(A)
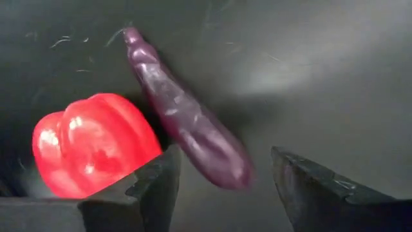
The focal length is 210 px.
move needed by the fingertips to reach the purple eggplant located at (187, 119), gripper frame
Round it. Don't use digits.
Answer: Three centimetres left; zero centimetres up; five centimetres forward.
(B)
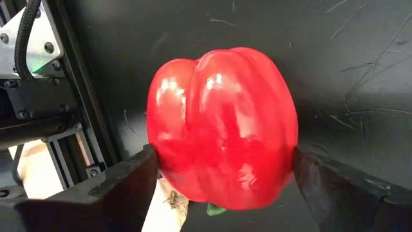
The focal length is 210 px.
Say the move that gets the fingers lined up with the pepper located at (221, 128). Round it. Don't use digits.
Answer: Zero centimetres left; two centimetres up.
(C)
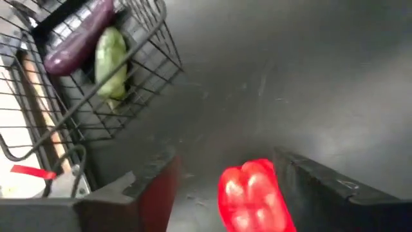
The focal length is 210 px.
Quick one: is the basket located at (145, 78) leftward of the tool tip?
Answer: Yes.
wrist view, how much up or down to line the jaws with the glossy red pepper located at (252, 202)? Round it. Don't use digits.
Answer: Nine centimetres down.
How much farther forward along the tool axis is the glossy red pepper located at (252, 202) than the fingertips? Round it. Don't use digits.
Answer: Six centimetres.
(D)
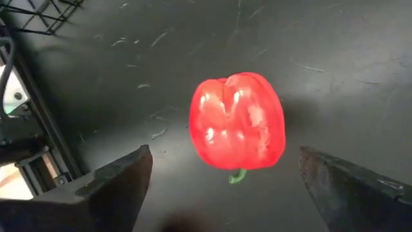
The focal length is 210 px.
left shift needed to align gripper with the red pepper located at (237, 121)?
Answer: No.
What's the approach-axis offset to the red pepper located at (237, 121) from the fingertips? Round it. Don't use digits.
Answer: Four centimetres.
